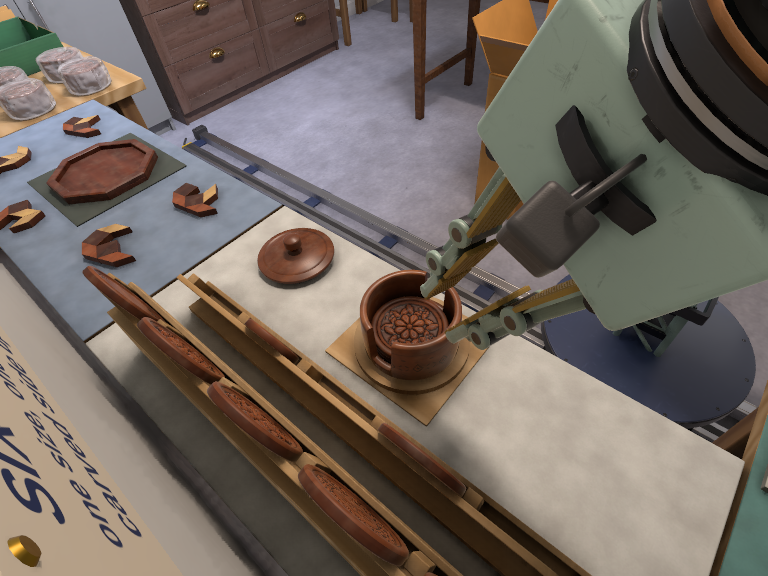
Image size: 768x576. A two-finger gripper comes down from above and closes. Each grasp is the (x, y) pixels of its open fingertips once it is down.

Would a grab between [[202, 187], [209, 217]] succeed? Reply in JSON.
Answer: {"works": true}

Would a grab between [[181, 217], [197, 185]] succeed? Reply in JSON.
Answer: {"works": true}

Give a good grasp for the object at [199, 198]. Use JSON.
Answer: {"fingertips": [[171, 211], [223, 191]]}

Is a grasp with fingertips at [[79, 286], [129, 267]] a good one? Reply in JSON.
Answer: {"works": false, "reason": "misses"}

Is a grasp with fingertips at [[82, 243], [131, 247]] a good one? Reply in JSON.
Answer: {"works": true}

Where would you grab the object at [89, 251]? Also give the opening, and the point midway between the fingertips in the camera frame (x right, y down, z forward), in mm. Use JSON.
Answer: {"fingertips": [[77, 260], [127, 243]], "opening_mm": 74, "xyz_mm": [-427, -55, 663]}

